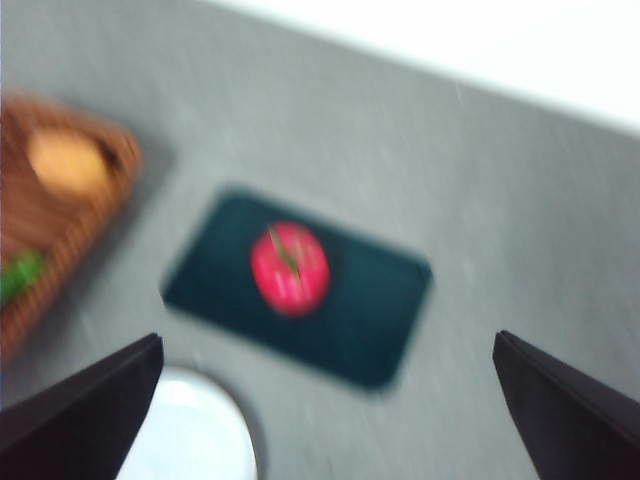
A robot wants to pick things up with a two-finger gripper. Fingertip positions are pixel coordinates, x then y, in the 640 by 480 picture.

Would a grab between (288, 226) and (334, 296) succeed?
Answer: Yes

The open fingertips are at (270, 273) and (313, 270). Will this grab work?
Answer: No

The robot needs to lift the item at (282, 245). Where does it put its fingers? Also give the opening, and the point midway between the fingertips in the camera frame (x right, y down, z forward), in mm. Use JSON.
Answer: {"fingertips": [[247, 277], [335, 267]], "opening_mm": 90, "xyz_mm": [-37, 35, 461]}

